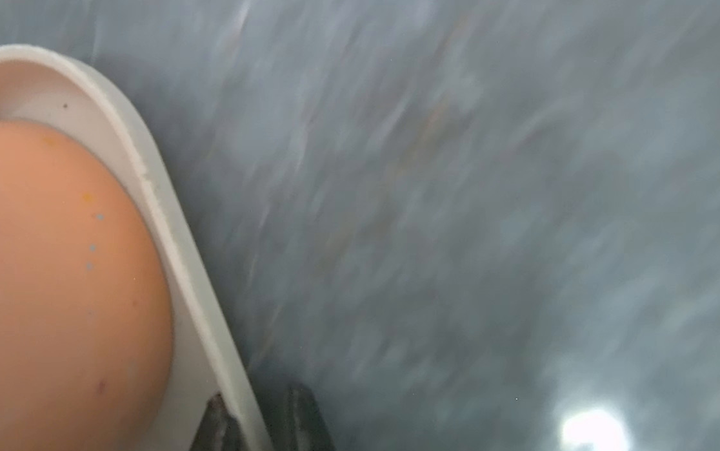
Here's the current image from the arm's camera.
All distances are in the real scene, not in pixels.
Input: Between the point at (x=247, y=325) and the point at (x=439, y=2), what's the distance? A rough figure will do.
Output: around 72mm
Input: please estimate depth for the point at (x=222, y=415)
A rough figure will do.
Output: around 82mm
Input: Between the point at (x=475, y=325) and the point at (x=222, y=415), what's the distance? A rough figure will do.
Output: around 49mm
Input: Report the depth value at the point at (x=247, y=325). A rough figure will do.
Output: around 96mm
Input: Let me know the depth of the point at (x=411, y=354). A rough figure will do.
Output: around 92mm
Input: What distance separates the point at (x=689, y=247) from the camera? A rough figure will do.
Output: around 83mm
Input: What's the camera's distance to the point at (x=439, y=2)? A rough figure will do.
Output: around 76mm
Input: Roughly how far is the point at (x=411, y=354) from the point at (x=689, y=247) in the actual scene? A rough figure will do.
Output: around 47mm
